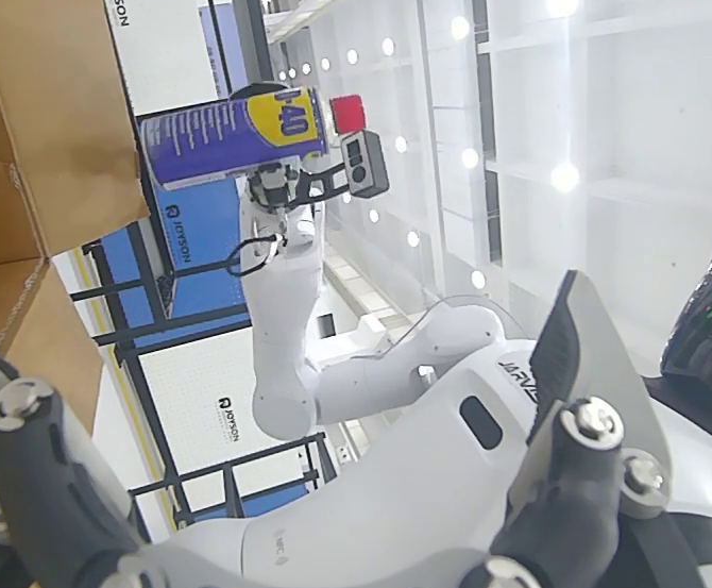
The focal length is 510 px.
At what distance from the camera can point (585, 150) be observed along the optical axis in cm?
388.3

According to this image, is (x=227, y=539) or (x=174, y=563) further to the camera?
(x=227, y=539)

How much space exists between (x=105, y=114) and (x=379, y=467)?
1.467ft

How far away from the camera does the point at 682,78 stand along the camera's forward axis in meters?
3.116

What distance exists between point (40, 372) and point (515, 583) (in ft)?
1.245

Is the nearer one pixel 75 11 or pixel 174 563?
pixel 174 563

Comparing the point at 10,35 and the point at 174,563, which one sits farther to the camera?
the point at 10,35

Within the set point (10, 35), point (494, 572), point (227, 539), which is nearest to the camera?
point (494, 572)

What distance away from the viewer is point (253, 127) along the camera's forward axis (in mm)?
423

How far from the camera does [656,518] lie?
85 millimetres

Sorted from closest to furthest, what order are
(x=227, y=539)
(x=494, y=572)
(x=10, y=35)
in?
(x=494, y=572) → (x=10, y=35) → (x=227, y=539)

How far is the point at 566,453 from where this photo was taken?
8.2cm

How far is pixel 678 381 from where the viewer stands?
538mm

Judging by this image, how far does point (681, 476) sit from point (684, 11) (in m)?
3.573

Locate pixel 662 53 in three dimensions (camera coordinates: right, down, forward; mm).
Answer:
(1941, -1512, 3176)

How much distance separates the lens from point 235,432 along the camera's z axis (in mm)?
3798

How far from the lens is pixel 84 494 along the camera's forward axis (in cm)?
7.6

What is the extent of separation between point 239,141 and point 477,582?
411mm

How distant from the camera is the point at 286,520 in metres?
0.529

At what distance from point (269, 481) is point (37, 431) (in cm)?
417.5

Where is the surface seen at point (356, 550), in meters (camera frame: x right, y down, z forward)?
(0.000, 0.227, 0.467)

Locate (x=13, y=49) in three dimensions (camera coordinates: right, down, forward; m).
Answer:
(-0.281, -0.200, 0.376)

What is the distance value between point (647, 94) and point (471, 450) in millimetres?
3720
